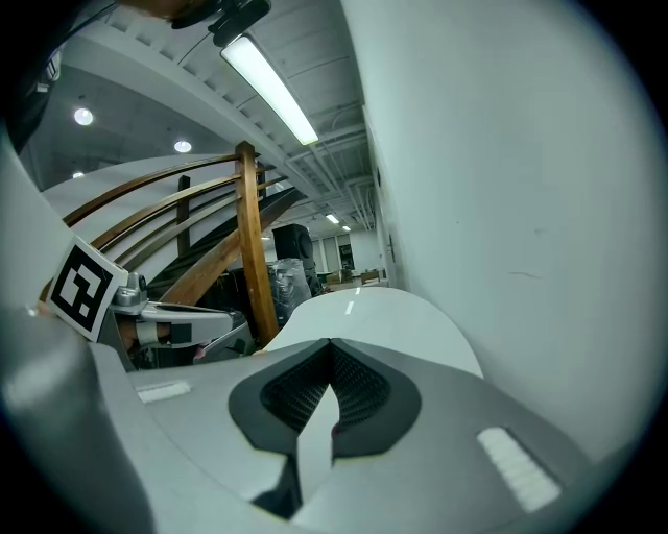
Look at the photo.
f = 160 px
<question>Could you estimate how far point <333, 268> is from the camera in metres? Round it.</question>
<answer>Approx. 4.1 m.</answer>
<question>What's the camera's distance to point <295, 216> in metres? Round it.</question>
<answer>Approx. 3.3 m.</answer>
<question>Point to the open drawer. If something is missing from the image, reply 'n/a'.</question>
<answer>n/a</answer>
